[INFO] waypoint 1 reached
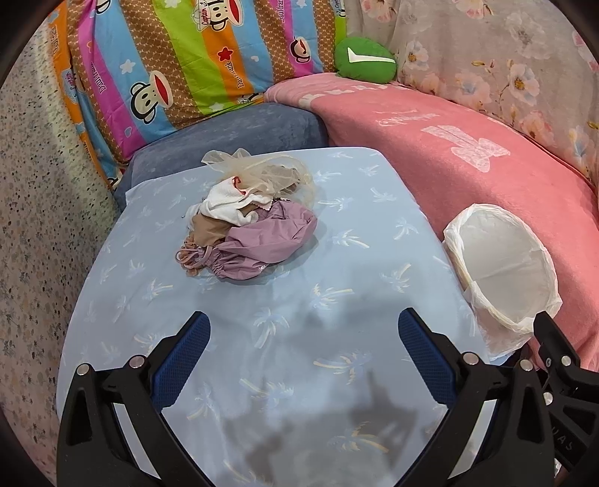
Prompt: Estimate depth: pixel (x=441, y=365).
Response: around 66 millimeters

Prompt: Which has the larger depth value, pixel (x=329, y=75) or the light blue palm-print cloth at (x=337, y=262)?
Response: pixel (x=329, y=75)

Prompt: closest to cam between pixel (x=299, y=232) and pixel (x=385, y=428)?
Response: pixel (x=385, y=428)

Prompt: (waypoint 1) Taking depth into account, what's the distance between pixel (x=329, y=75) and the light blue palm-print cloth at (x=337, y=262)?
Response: around 1161 millimeters

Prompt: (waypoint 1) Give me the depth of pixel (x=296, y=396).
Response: around 194 millimeters

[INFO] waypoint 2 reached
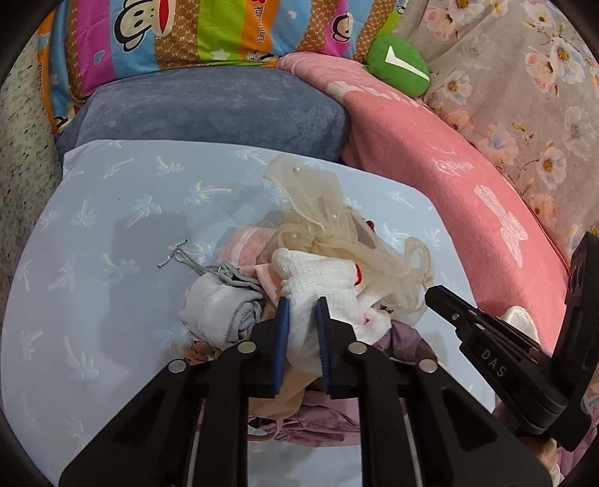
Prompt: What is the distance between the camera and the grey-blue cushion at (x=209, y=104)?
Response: around 389 millimeters

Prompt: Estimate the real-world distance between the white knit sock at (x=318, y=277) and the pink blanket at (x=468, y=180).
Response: around 542 millimeters

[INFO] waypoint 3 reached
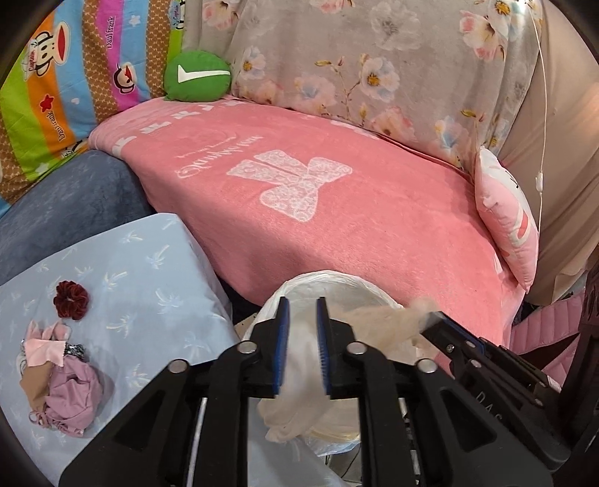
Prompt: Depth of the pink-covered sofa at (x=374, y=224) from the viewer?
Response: around 429 millimeters

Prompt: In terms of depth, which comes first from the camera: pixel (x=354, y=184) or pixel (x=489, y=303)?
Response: pixel (x=489, y=303)

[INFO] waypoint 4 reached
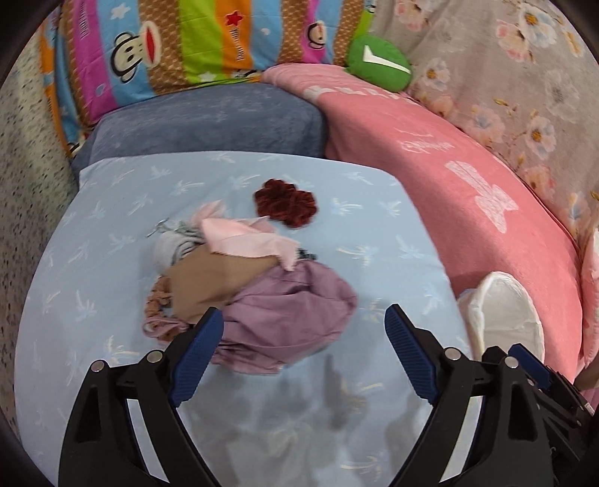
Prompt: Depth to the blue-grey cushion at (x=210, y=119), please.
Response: around 501 millimeters

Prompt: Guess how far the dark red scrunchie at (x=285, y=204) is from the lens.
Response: around 297 millimeters

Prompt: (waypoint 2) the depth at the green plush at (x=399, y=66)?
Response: around 770 millimeters

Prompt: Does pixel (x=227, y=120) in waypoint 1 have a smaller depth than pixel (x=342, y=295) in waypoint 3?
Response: no

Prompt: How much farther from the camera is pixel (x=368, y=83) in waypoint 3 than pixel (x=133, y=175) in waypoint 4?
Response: 350 millimeters

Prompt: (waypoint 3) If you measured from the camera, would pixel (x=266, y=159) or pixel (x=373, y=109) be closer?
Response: pixel (x=266, y=159)

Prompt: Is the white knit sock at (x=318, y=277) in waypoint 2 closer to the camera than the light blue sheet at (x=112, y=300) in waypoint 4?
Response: yes

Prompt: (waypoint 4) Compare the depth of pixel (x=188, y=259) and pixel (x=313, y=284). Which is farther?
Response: pixel (x=313, y=284)

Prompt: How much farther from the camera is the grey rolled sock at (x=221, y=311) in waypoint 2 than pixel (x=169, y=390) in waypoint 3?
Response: 83 millimeters

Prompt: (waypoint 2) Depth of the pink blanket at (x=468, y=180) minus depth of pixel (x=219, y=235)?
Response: around 226 millimeters

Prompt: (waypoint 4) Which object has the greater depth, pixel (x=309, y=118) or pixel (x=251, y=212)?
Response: pixel (x=309, y=118)

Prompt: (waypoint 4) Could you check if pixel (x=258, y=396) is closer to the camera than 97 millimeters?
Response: no

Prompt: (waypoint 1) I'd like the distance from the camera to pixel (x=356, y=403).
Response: around 184 millimeters

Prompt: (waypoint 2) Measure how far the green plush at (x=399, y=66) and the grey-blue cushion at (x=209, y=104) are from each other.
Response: around 924 millimeters

